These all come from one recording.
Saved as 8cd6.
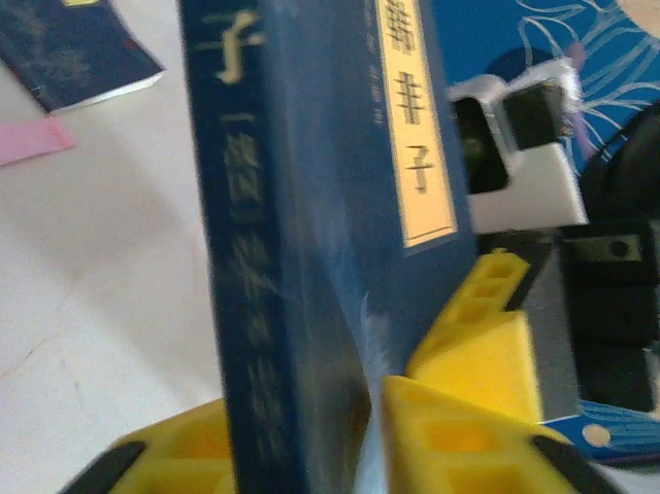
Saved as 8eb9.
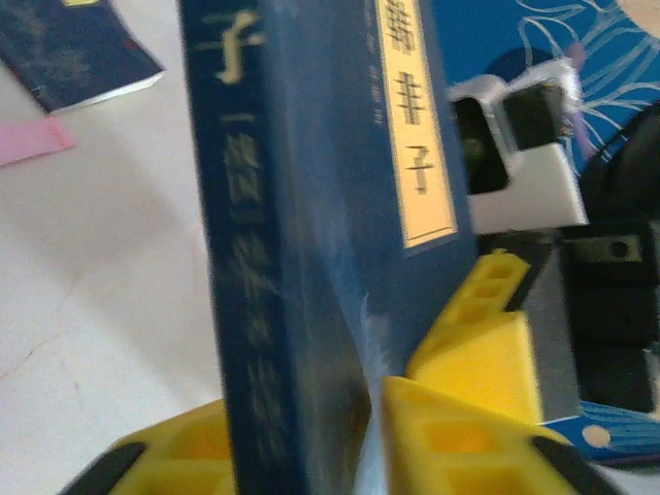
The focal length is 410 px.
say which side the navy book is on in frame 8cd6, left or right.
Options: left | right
left
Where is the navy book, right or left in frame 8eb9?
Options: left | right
left
